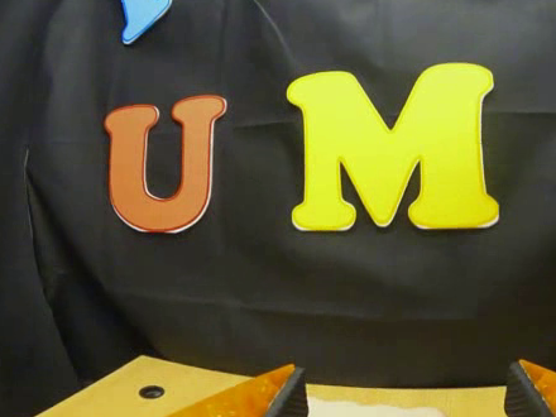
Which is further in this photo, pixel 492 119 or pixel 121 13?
pixel 121 13

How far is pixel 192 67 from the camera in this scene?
732 mm

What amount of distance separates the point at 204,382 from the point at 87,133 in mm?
636

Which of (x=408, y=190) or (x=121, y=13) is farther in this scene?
(x=121, y=13)

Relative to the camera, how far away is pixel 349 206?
0.62 meters

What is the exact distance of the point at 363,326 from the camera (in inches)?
25.02

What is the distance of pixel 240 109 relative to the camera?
27.54 inches

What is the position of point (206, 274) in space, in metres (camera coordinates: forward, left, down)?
(0.740, 0.139, 0.138)

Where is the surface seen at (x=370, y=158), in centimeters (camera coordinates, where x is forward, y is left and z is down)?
(61.2, -14.4, -8.9)

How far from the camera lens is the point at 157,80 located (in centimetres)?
76.3

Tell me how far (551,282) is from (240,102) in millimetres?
637

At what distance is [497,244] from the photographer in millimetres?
548

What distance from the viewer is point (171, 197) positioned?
2.473ft

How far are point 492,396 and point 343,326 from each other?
0.29 metres

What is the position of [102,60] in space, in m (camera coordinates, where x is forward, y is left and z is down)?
(0.815, 0.437, -0.367)

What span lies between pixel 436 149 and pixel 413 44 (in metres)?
0.20

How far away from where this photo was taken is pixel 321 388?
0.65m

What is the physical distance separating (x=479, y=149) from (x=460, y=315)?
1.003 ft

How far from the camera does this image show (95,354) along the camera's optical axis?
2.948 feet

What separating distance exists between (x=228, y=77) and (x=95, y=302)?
2.136 feet
